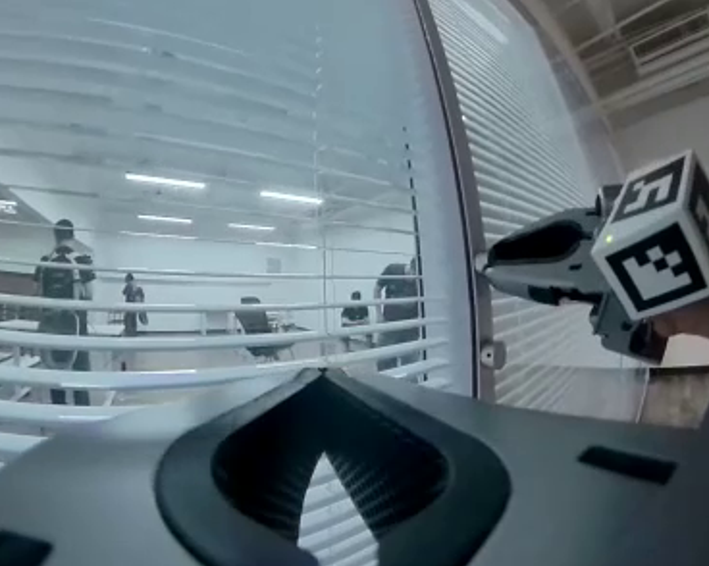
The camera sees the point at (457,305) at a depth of 30.6 centimetres.
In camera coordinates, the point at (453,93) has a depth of 32.8 centimetres.
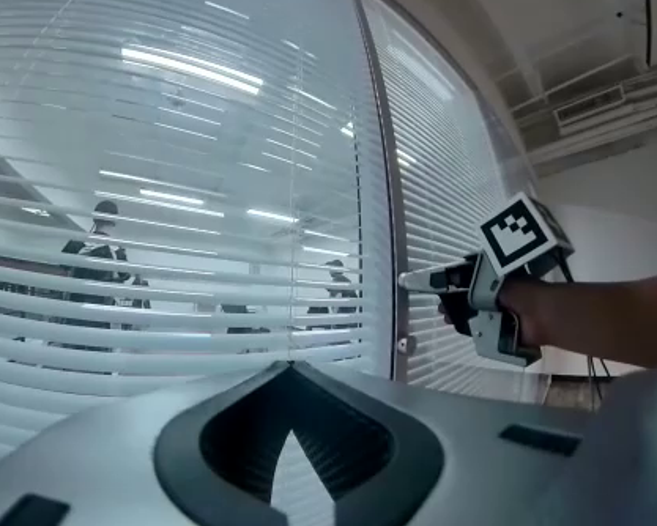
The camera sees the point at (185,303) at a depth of 19.7 centimetres.
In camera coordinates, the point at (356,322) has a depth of 32.7 centimetres.
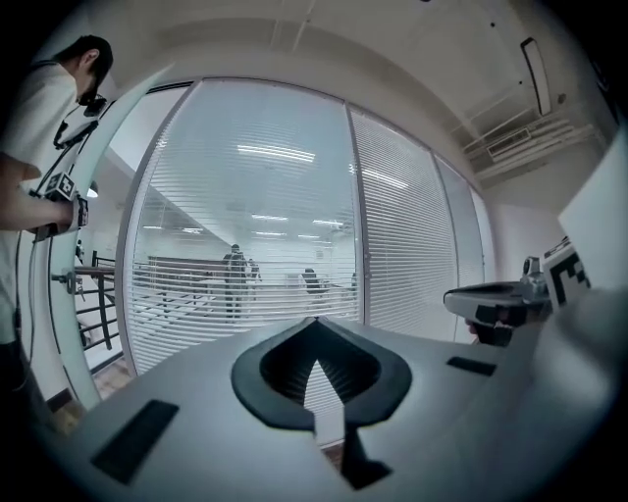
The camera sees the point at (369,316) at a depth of 62.8 centimetres.
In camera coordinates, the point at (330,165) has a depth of 65.8 centimetres.
